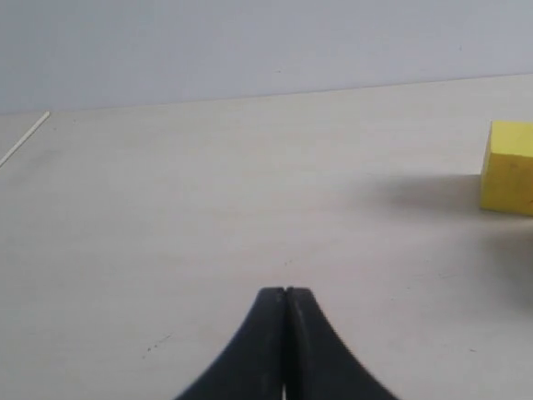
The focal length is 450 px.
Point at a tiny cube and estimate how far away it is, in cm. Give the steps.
Position in the image: (528, 156)
Edge pixels: (520, 213), (532, 123)
Apparent size = sqrt((532 - 520)^2 + (213 - 123)^2) = 91 px
Real size: about 8.0 cm
Depth = focal length * real size / apparent size = 450 * 8.0 / 91 = 39.6 cm
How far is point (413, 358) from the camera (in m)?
0.296
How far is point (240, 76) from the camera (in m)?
0.648
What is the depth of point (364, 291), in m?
0.345
